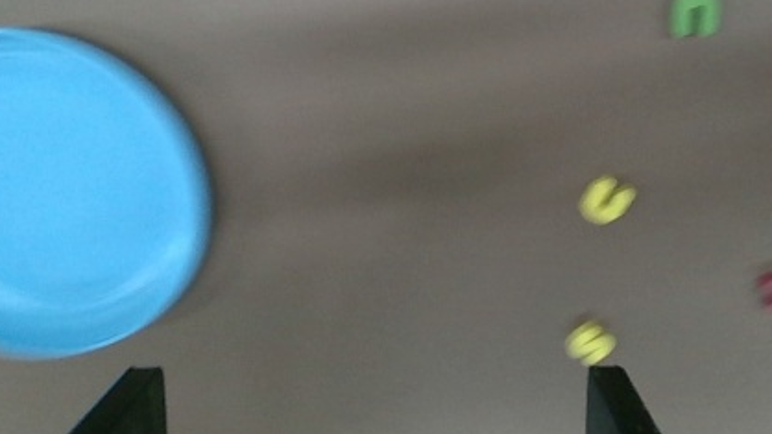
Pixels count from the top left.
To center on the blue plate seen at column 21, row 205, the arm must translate left.
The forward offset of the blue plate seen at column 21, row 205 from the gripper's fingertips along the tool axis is 25.3 cm.
